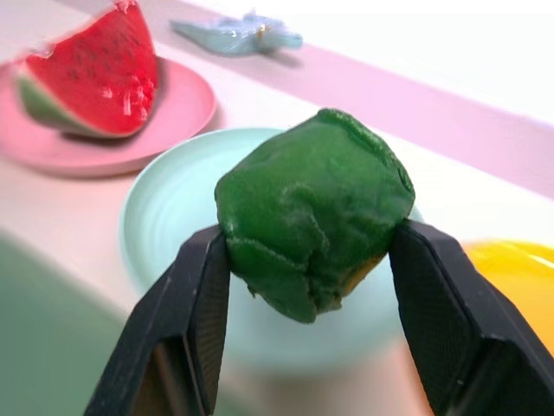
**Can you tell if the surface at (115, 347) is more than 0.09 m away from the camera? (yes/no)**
no

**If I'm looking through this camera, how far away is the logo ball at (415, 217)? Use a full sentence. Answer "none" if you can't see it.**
none

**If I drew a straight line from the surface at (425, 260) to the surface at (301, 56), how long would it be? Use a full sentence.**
As the crow flies, the surface at (425, 260) to the surface at (301, 56) is 0.500 m.

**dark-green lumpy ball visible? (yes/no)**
yes

